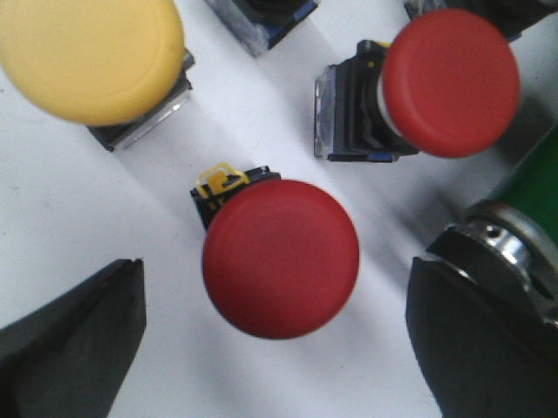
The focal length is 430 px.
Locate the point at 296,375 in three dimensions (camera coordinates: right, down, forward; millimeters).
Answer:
(7, 79, 182)

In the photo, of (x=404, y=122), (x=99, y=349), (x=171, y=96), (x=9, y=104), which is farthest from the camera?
(x=9, y=104)

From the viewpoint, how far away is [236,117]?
0.570 feet

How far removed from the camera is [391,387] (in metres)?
0.193

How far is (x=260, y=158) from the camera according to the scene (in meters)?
0.176

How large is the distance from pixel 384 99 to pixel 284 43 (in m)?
0.081

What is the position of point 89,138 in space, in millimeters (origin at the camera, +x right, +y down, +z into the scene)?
(-71, -19, 160)

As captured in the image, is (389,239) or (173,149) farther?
(389,239)

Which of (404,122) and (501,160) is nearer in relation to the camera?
(404,122)

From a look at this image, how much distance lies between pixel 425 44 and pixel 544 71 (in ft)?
0.425

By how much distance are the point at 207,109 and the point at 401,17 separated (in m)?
0.095

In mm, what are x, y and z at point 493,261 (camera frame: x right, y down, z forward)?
(59, 20, 119)

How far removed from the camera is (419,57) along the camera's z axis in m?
0.109

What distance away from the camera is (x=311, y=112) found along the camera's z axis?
0.597ft

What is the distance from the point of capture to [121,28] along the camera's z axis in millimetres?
90

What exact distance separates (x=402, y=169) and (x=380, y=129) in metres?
0.064

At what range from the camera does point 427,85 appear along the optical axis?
0.360 ft

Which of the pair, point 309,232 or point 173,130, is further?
point 173,130

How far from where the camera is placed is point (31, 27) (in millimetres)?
87

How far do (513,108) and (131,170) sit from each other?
0.426 ft

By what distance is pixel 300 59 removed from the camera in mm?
180

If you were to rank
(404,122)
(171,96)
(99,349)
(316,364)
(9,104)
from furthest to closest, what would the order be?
(316,364) → (9,104) → (171,96) → (404,122) → (99,349)

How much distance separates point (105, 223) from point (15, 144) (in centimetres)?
4.2
